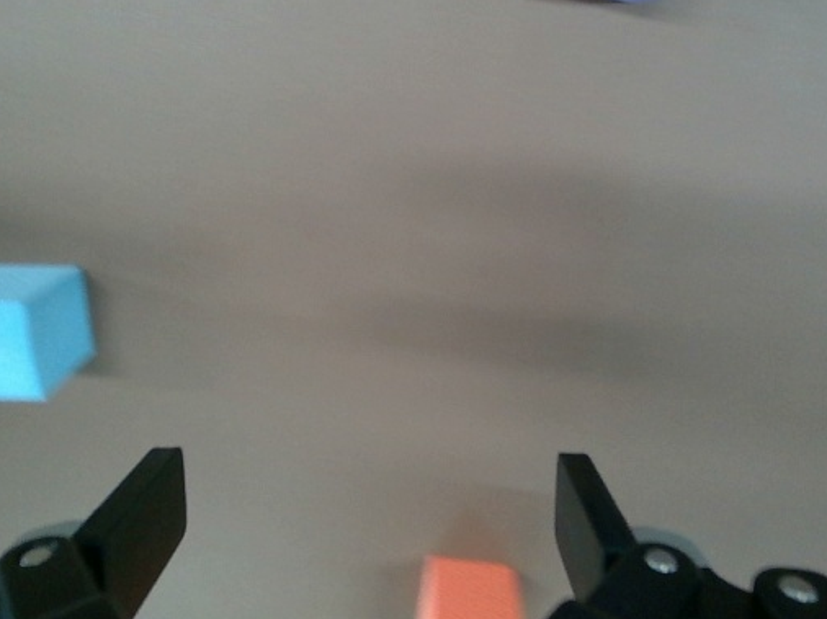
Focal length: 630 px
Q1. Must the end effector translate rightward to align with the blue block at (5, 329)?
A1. nope

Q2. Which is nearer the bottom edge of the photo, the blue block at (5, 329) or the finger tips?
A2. the finger tips

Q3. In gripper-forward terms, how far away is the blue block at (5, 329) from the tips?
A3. 7.2 inches

